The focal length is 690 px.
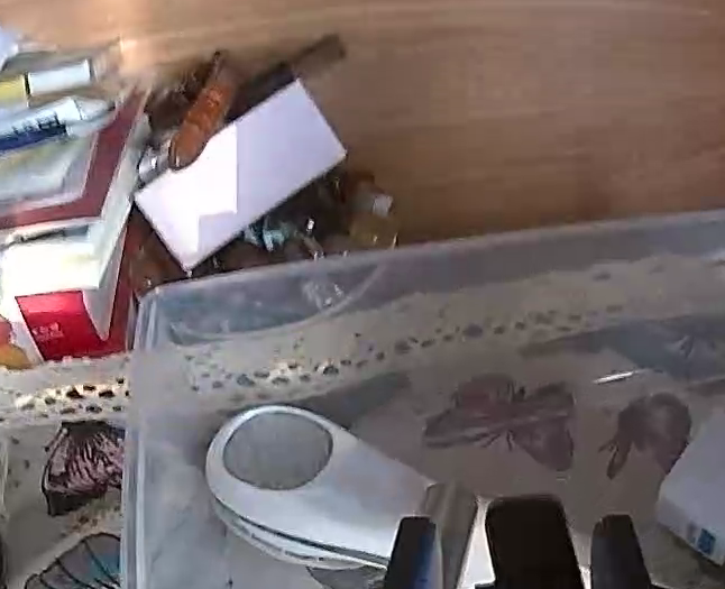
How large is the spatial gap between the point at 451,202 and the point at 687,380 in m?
0.146

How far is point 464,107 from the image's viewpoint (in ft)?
1.020

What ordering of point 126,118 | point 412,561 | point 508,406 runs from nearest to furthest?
point 412,561 < point 126,118 < point 508,406

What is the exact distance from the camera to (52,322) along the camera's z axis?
0.708ft

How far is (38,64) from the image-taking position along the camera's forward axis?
0.236 meters

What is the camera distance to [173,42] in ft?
0.902

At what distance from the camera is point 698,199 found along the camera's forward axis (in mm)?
353

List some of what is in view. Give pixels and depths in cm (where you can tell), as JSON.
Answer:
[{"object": "small box", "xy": [724, 482], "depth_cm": 17.4}, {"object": "clear bin", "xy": [477, 269]}]

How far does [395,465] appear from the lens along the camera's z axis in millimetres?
193

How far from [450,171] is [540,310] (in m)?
0.088

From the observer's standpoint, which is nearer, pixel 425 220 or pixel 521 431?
pixel 521 431

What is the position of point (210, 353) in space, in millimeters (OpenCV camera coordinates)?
(-52, 19, 228)

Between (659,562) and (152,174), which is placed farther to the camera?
(152,174)

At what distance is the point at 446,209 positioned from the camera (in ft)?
1.120

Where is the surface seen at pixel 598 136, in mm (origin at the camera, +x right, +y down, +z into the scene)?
(115, -82, 326)

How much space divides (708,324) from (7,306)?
27.6 centimetres

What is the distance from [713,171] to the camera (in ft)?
1.125

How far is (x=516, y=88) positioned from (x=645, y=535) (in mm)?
207
